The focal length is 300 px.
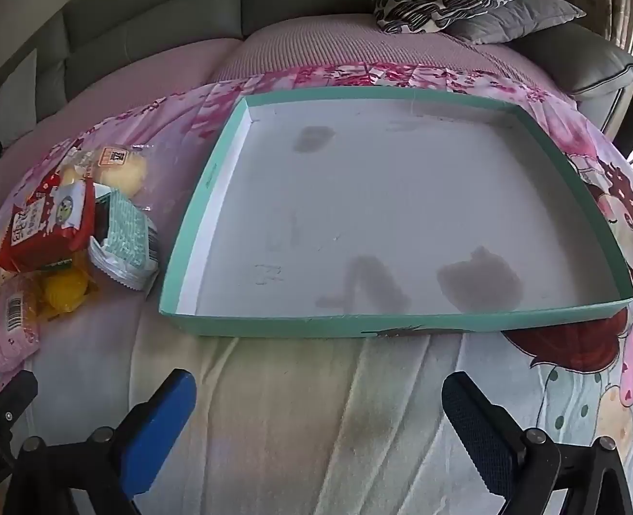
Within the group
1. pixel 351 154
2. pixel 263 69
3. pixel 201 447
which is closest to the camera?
pixel 201 447

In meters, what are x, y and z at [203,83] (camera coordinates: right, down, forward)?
(-0.229, -0.363, 0.506)

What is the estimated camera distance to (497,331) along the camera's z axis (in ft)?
0.46

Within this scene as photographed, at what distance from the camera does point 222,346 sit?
151 mm

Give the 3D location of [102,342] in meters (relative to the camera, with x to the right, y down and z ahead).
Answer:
(-0.147, 0.054, 0.158)

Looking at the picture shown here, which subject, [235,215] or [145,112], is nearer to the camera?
[235,215]

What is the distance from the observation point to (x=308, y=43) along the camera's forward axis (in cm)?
45.6

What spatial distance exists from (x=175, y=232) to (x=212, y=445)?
15.1 cm

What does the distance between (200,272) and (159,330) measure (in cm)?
4.5

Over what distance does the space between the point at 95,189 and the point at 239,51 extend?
516mm

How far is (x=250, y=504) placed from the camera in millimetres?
100

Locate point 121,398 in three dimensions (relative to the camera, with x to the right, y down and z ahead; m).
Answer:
(-0.118, 0.081, 0.135)

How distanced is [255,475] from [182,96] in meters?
0.46

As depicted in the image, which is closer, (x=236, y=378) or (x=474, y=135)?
(x=236, y=378)

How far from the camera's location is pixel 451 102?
0.25 metres

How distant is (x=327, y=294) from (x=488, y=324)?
0.09 metres

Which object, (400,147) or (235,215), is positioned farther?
(400,147)

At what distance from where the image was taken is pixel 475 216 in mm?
185

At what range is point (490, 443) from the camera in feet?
0.21

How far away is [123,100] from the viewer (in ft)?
1.55

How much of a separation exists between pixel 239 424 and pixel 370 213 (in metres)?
0.15

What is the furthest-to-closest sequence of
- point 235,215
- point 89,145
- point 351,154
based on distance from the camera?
point 89,145, point 351,154, point 235,215

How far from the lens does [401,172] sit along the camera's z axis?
0.704ft
